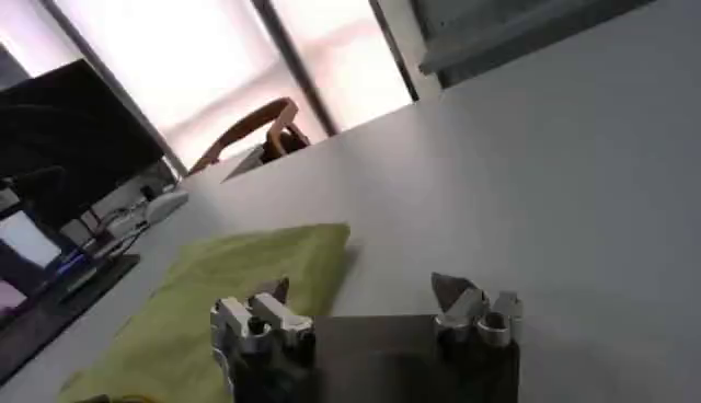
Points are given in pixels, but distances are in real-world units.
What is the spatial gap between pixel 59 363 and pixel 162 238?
27.4cm

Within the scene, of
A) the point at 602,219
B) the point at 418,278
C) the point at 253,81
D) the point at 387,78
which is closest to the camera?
the point at 602,219

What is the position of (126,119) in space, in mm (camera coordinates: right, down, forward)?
(-666, -258, 1048)

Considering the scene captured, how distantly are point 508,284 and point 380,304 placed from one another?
0.275ft

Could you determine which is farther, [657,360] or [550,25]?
[550,25]

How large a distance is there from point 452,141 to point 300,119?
1.74m

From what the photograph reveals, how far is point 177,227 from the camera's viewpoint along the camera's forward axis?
694mm

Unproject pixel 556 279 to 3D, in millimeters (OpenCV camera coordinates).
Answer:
(109, 38, 194)

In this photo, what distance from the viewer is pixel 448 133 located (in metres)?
0.42

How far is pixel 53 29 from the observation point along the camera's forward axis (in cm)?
214.5

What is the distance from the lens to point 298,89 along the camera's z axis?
6.305 ft

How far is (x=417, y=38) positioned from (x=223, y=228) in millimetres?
1289

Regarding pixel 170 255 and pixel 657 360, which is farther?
pixel 170 255

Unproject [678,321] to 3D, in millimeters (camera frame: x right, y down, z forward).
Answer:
(134, 47, 149)

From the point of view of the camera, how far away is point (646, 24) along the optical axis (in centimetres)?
38.6

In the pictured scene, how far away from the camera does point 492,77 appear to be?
490mm

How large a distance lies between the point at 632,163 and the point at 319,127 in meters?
1.86

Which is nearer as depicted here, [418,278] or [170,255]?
[418,278]

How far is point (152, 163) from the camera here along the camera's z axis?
108.7 centimetres

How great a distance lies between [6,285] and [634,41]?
1.06m

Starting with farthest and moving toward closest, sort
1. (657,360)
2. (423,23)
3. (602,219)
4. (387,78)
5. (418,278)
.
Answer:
(387,78)
(423,23)
(418,278)
(602,219)
(657,360)

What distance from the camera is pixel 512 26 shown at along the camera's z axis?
90.8 cm

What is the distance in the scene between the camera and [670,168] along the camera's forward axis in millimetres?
215
